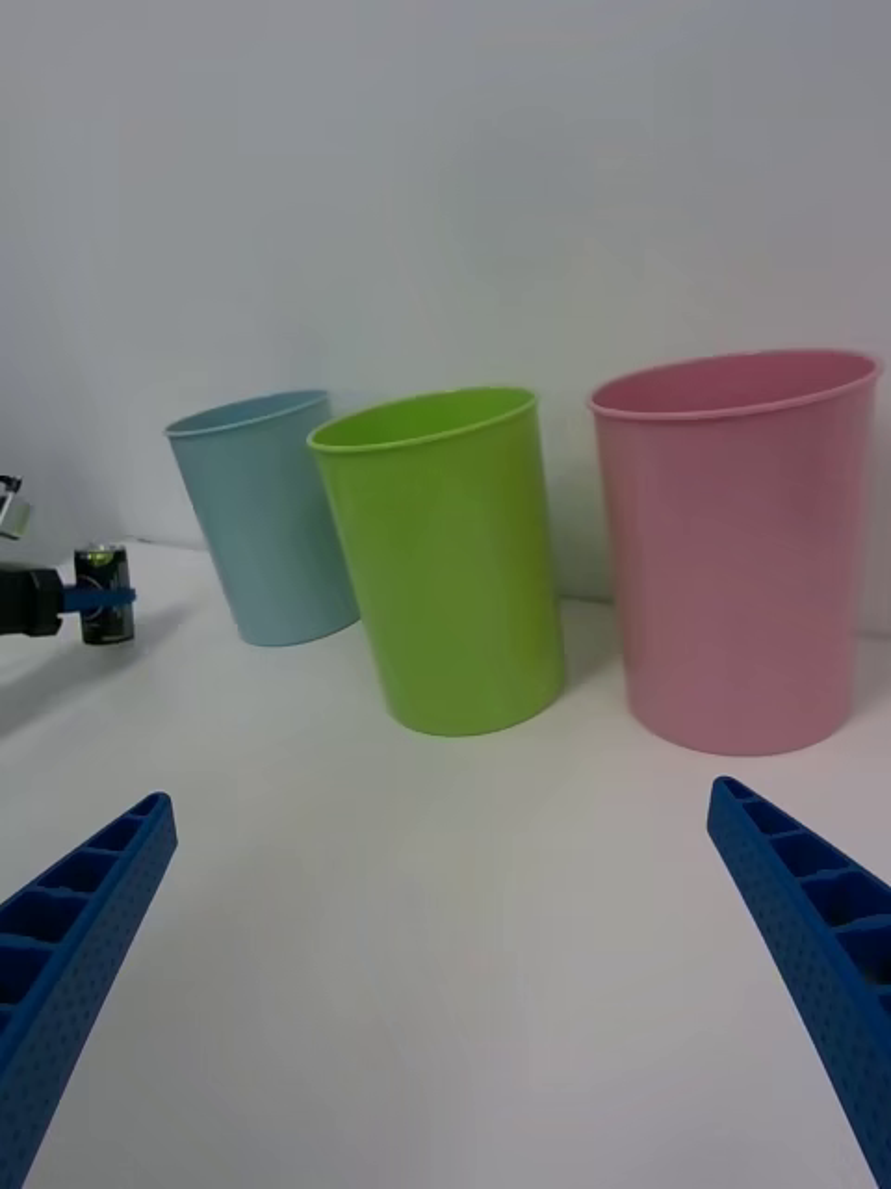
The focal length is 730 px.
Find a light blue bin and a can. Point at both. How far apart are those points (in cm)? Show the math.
Light blue bin: at (270, 517), depth ≈ 65.4 cm
Can: at (106, 628), depth ≈ 77.5 cm
Offset across the image ≈ 22.8 cm
Depth offset = 77.5 - 65.4 = 12.1 cm
Total distance = sqrt(offset across the image^2 + depth offset^2) = sqrt(22.8^2 + 12.1^2) = 25.8 cm
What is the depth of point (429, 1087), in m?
0.317
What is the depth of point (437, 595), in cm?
47.8
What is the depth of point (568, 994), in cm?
34.0
